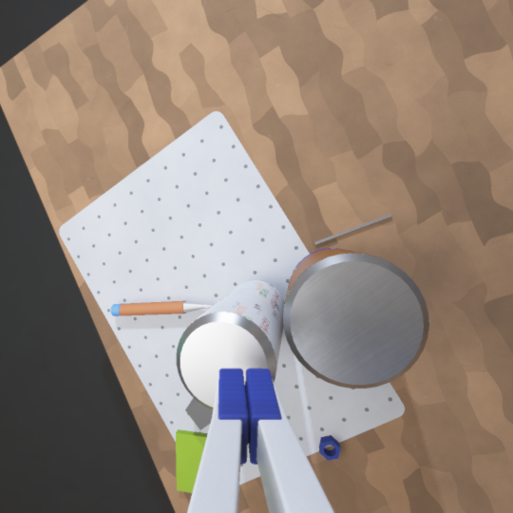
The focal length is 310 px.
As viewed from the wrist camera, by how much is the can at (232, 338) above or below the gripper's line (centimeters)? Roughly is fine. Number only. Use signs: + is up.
1

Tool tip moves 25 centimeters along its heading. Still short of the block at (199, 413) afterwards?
no

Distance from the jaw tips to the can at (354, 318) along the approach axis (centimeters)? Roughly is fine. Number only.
4

